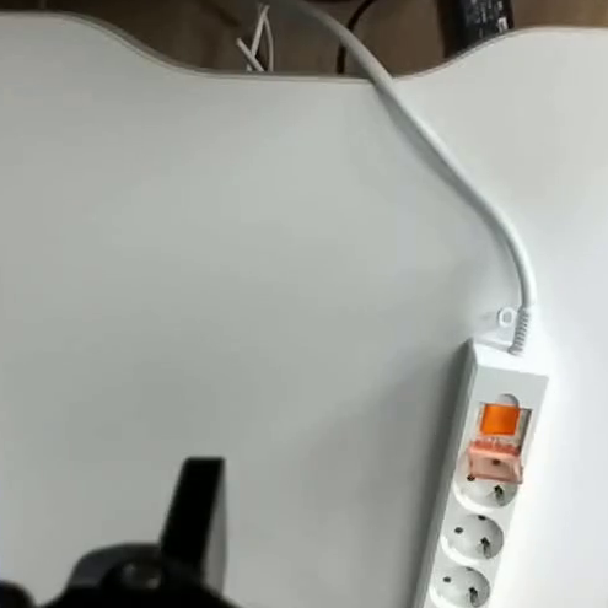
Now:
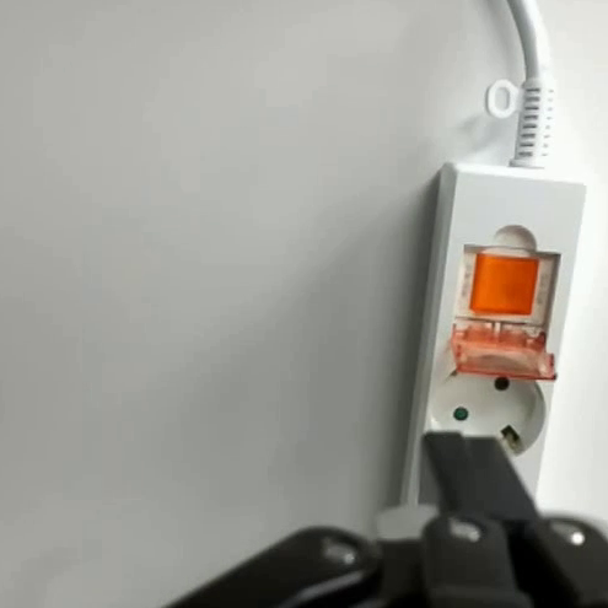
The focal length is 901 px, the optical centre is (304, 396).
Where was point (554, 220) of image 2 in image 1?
[530, 393]
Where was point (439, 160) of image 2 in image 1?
[467, 334]
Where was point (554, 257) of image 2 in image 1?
[528, 410]
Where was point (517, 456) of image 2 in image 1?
[498, 507]
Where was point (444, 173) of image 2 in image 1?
[469, 346]
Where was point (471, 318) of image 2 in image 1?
[480, 435]
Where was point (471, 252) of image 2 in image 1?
[482, 403]
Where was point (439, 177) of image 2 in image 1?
[466, 347]
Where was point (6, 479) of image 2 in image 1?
hidden
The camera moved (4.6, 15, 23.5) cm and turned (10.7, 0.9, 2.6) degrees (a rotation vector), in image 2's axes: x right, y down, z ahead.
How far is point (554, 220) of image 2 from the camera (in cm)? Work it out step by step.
Same point in image 1: (530, 393)
Lens distortion: small
With the camera's turn undone = (530, 393) rotated by (-10.7, -0.9, -2.6) degrees = (522, 553)
Shift in y = 553 - 220 = 333 px
Pixels from centre = 553 - 396 = 157 px
Depth = (focal length * move down - pixels from centre * move ahead) / shift = (901 * 15 - 157 * 23.5) / 333 = (13515 - 3689.5) / 333 = 9825.5 / 333 = 29.5 cm
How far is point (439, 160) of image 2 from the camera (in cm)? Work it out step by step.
Same point in image 1: (467, 334)
Lens distortion: small
With the camera's turn undone = (467, 334) rotated by (-10.7, -0.9, -2.6) degrees = (454, 496)
Shift in y = 496 - 160 = 336 px
Pixels from centre = 496 - 396 = 100 px
Depth = (focal length * move down - pixels from centre * move ahead) / shift = (901 * 15 - 100 * 23.5) / 336 = (13515 - 2350) / 336 = 11165 / 336 = 33.2 cm
